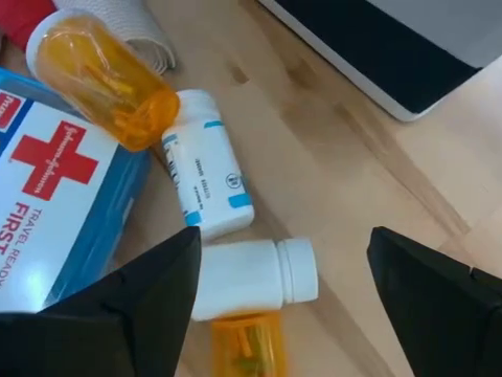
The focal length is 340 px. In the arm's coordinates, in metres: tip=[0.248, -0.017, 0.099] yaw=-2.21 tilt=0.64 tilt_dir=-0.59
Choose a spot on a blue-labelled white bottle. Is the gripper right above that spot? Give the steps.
Blue-labelled white bottle: at (205, 172)
Where the gripper would land: (286, 262)
Offset right in the picture ≈ -0.043 m
Offset up in the picture ≈ 0.046 m
Picture right, in the arm's axes = (cos(yaw), sin(yaw)) = (cos(-2.21), sin(-2.21)) = (-0.597, -0.803)
Picture up, in the arm's axes = (-sin(yaw), cos(yaw)) = (0.803, -0.597)
Move = offset right × picture right + offset up × picture up = -0.043 × (-0.597, -0.803) + 0.046 × (0.803, -0.597) = (0.063, 0.007) m
Goal = tip + move = (0.248, -0.017) + (0.063, 0.007) = (0.311, -0.010) m
Length of the move = √(0.063² + 0.007²) = 0.063 m
Lined up (within 0.02 m)? 0.063 ≥ 0.02, so no
